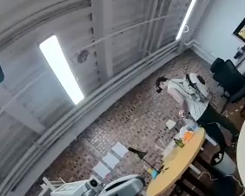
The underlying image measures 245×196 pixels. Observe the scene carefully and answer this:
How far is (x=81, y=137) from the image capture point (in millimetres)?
2727

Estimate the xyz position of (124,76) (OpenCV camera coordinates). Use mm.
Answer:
(45, -496, 3188)

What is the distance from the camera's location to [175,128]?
9.234 ft

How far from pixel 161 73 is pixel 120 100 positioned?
1535 millimetres

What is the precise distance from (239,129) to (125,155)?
7.437 feet

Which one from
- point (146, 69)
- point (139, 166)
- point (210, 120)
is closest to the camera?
point (210, 120)

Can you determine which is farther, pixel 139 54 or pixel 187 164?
pixel 139 54

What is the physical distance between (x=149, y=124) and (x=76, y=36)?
2200 millimetres

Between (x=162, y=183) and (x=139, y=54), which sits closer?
(x=162, y=183)

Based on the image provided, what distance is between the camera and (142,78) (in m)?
3.572

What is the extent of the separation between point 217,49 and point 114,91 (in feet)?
12.212

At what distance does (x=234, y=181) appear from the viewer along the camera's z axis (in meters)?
0.881

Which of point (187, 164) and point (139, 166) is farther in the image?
point (139, 166)

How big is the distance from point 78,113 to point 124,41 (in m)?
1.795

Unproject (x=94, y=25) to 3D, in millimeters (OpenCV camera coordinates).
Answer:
(-480, -1162, 2149)

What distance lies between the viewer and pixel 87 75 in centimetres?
288.4

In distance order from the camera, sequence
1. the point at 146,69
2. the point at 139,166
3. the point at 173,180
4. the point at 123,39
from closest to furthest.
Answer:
the point at 173,180 → the point at 139,166 → the point at 123,39 → the point at 146,69

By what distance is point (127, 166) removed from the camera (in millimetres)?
2362

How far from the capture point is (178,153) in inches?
50.73

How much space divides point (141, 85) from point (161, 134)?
56.65 inches

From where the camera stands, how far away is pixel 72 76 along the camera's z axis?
1.777 metres

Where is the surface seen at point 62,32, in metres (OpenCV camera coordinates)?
(-0.880, -0.967, 1.934)

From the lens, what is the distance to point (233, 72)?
1981mm
